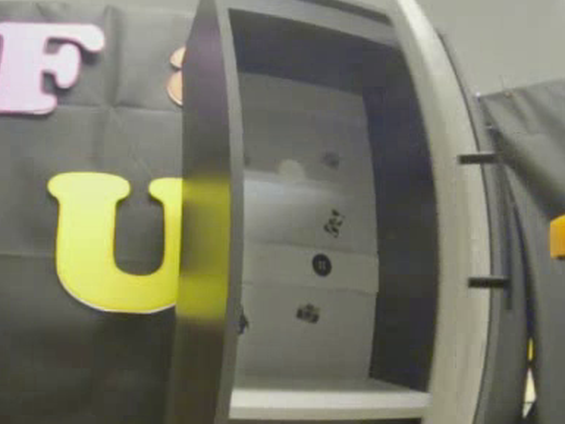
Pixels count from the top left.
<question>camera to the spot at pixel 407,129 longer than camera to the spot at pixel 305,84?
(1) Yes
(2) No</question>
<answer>(2)</answer>
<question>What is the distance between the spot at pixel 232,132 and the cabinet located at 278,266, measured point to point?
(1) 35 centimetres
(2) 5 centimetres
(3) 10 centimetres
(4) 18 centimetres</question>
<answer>(1)</answer>
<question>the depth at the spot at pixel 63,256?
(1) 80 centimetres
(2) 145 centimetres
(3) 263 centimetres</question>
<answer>(1)</answer>
